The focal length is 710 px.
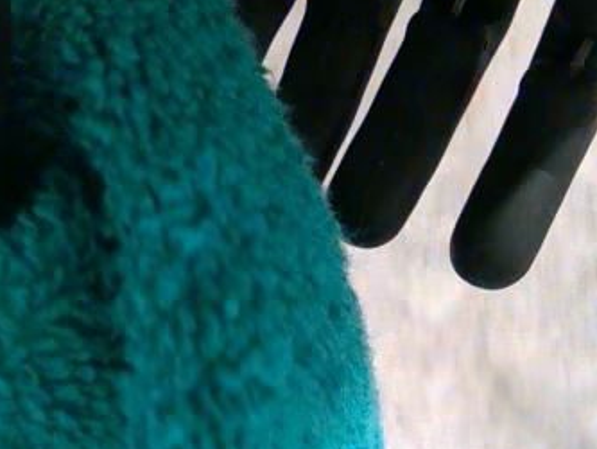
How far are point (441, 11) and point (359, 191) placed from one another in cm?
3.8

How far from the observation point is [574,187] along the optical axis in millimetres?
510

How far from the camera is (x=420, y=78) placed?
0.145 metres

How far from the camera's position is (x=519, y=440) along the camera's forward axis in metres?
0.498

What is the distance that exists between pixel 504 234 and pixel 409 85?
0.035 m

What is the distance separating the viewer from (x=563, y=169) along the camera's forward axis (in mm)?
138

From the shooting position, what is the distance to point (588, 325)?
49.5 centimetres

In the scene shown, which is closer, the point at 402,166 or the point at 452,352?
the point at 402,166

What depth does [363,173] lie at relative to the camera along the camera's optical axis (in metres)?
0.147

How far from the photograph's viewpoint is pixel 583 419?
0.488m

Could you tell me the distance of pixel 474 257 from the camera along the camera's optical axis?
13.8cm

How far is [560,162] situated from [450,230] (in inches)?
15.80

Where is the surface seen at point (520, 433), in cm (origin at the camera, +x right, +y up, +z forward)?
(15.8, -14.9, 49.9)

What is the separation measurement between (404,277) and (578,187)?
0.139 meters

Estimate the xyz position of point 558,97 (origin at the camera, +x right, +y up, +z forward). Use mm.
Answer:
(49, 24, 136)

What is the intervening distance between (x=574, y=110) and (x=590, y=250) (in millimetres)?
399

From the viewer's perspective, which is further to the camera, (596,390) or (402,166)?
(596,390)

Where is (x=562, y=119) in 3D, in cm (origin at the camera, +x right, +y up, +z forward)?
(5.0, 2.0, 13.6)

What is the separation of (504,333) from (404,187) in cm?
39.4

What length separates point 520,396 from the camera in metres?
0.502
